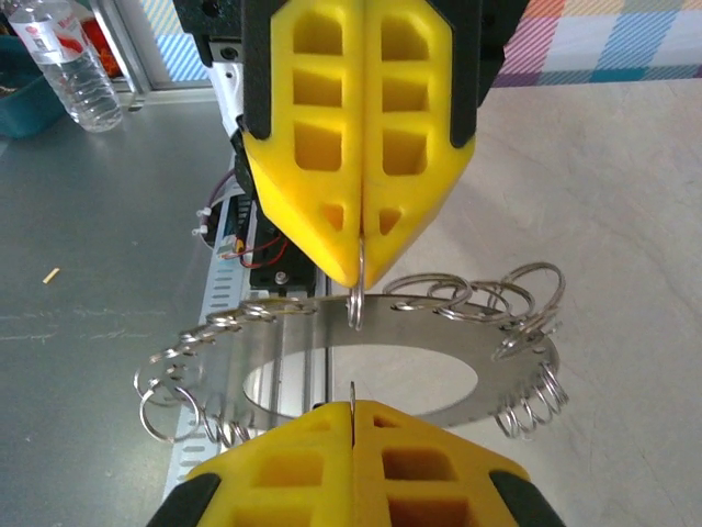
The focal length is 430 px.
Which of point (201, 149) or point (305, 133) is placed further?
point (201, 149)

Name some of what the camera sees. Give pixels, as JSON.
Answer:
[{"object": "keyring", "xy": [439, 326]}]

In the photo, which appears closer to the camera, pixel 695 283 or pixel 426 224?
pixel 426 224

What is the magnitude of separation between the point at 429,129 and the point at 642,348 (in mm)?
422

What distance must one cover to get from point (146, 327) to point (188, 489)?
0.417 m

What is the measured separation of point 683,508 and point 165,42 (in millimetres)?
810

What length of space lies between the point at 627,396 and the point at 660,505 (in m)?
0.084

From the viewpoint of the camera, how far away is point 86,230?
517 mm

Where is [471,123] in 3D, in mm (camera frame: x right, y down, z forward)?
(27, -30, 92)

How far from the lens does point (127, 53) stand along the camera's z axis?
643 millimetres

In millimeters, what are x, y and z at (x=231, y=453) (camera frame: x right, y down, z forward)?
(-19, 31, 71)

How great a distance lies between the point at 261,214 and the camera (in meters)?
0.502

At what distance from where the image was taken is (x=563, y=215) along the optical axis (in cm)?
50.5

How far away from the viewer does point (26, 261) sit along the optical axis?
49.1 centimetres

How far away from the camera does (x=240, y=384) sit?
0.493 ft

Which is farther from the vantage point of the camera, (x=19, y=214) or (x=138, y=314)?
(x=19, y=214)

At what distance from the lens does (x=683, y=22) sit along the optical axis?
649 millimetres

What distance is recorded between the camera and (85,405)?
15.38 inches
